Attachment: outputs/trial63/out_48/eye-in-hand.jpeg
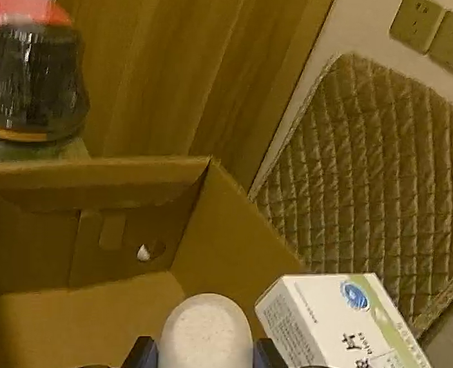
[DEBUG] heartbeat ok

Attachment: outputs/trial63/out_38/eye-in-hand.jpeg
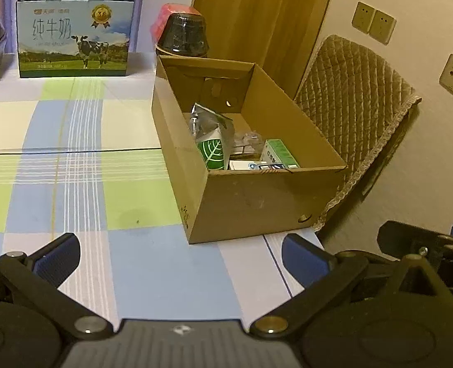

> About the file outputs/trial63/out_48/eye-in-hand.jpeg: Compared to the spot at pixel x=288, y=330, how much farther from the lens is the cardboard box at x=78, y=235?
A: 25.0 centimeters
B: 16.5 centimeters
B: 16.5 centimeters
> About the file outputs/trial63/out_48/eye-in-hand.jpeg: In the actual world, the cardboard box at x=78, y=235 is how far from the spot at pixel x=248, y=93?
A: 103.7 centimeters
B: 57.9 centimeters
B: 57.9 centimeters
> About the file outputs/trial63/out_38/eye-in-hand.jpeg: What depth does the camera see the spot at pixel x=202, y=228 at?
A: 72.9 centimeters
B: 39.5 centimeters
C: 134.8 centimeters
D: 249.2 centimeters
B: 39.5 centimeters
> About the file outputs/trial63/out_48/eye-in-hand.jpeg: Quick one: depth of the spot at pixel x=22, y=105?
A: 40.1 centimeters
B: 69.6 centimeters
A: 40.1 centimeters
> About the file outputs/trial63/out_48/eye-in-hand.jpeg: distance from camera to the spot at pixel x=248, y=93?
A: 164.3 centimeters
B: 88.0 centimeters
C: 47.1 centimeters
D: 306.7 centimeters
B: 88.0 centimeters
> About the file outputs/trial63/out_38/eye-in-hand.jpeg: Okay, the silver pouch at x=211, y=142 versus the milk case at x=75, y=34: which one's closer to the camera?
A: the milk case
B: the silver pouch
B: the silver pouch
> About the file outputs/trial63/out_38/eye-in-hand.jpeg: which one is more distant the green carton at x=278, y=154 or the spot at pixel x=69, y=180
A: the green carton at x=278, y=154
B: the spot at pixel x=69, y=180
A: the green carton at x=278, y=154
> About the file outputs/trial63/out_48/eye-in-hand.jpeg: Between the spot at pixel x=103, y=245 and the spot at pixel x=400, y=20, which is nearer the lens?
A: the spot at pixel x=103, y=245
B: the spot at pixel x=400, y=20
A: the spot at pixel x=103, y=245
